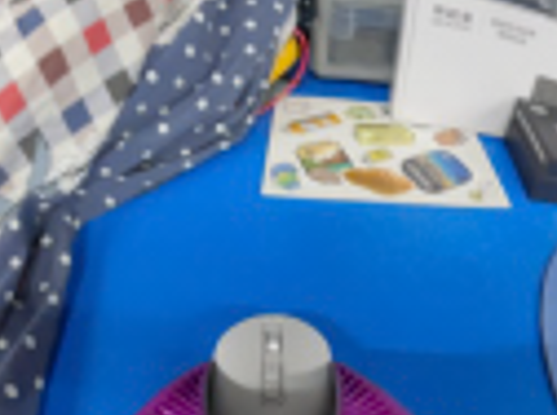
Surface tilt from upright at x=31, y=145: 1 degree
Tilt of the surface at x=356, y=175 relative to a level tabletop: 1 degree
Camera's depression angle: 47 degrees
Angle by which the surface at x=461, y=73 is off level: 88 degrees
